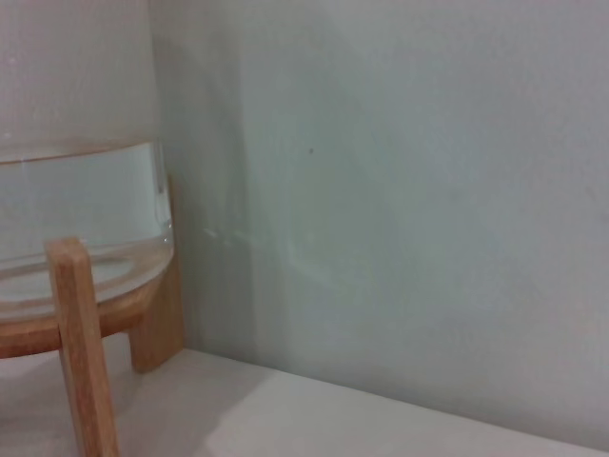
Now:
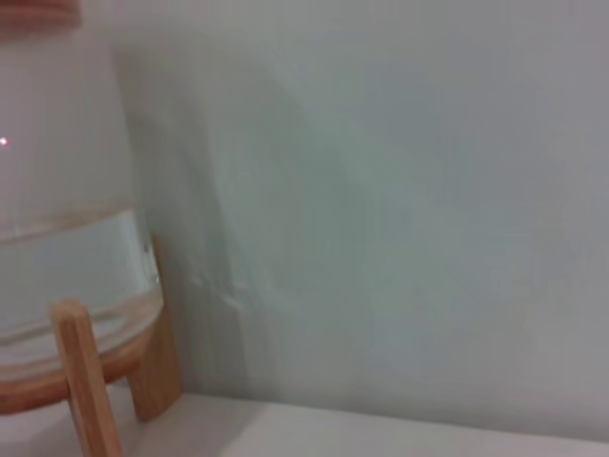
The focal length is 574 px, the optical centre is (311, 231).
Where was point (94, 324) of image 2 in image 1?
[96, 268]
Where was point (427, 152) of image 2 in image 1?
[492, 118]
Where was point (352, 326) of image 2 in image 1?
[376, 301]
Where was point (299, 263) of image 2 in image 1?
[326, 226]
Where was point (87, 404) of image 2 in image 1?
[79, 358]
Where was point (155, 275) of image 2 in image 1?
[168, 221]
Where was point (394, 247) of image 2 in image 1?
[436, 221]
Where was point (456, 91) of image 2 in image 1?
[537, 50]
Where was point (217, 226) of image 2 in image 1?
[240, 175]
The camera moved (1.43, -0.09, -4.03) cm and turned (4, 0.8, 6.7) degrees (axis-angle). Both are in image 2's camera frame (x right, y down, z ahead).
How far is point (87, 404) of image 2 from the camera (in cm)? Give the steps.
In image 1: (79, 358)
Lens distortion: small
With the camera's turn undone = (79, 358) rotated by (-4, -0.8, -6.7) degrees = (84, 429)
Parallax in y = 429 - 404 = 25 px
Pixels from centre = 429 - 231 = 198 px
Depth = (focal length * move down - pixels from centre * move ahead) / parallax = (574 * (-0.09) - 198 * (-4.03)) / 25 = (-51.66 - (-797.94)) / 25 = 746.28 / 25 = 29.9 cm
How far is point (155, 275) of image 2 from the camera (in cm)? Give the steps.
In image 1: (168, 221)
Lens distortion: small
With the camera's turn undone = (168, 221) rotated by (-4, -0.8, -6.7) degrees = (161, 278)
Parallax in x = 161 - 155 = 6 px, too small to triangulate
Estimated depth ~ 37.5 cm
